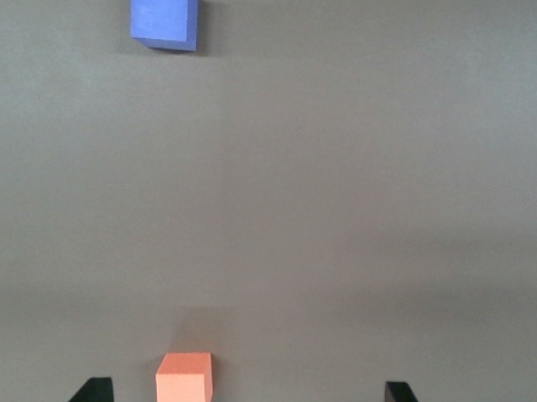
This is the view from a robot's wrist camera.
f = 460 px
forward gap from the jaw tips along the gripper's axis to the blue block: 348 mm
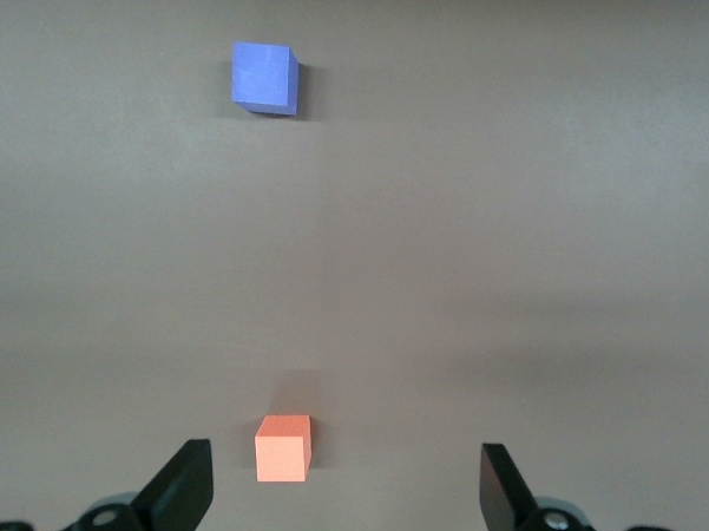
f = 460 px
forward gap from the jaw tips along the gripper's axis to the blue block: 350 mm
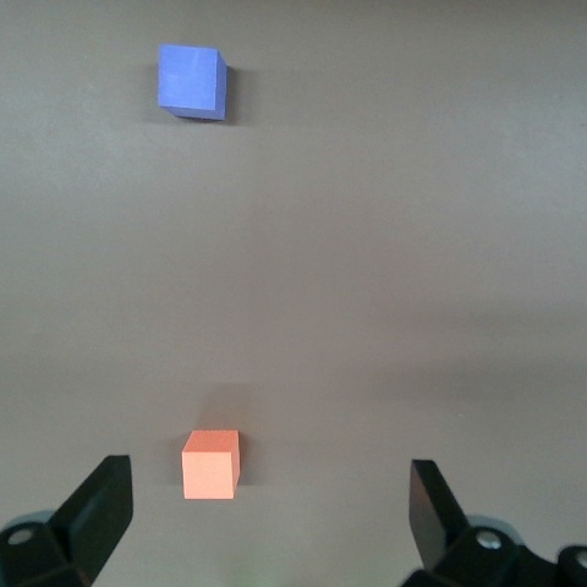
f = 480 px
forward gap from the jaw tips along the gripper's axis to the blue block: 351 mm
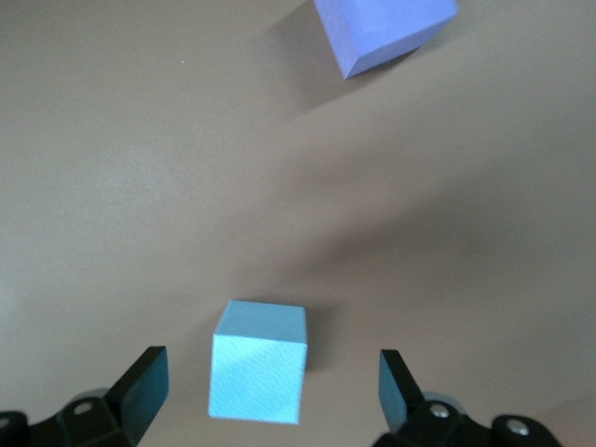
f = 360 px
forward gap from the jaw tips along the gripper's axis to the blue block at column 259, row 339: 61 mm
